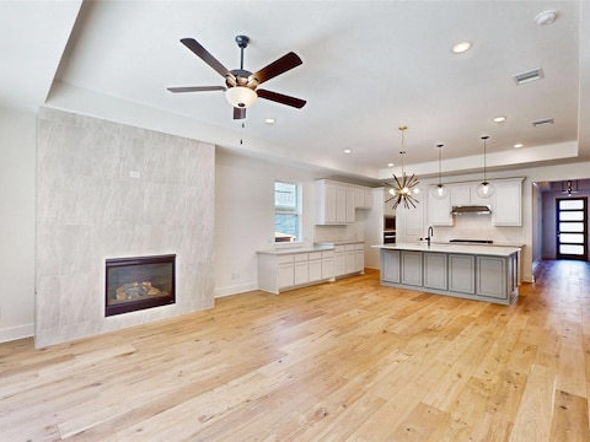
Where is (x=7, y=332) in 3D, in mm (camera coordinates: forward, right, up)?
(3478, -3231, -1254)

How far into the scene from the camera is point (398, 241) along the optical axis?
8.38m

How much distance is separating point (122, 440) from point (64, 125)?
10.8 feet

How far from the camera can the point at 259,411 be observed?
2147mm

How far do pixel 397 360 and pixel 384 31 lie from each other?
289cm

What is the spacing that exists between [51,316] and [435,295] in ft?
18.5

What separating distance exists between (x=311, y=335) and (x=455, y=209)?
5.49m

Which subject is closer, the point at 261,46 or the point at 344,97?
the point at 261,46

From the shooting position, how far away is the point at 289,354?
3062 mm

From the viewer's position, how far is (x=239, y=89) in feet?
7.95

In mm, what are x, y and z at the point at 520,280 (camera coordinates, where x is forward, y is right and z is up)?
(6562, 4955, -1306)

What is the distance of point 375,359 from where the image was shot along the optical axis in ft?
9.64

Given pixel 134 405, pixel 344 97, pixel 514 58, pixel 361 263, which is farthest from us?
pixel 361 263

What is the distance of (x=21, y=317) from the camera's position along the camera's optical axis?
3565 millimetres

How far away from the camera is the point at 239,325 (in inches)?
154

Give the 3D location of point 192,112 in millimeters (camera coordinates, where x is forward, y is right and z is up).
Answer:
(4189, -1403, 1495)

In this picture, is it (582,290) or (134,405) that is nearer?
(134,405)

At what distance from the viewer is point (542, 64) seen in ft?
9.02

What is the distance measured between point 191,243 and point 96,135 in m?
1.81

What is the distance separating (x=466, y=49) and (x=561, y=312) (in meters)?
4.12

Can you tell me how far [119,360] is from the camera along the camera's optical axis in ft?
9.78

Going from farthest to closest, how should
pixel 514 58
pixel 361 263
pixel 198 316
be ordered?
1. pixel 361 263
2. pixel 198 316
3. pixel 514 58

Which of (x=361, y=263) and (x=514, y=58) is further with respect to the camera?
(x=361, y=263)
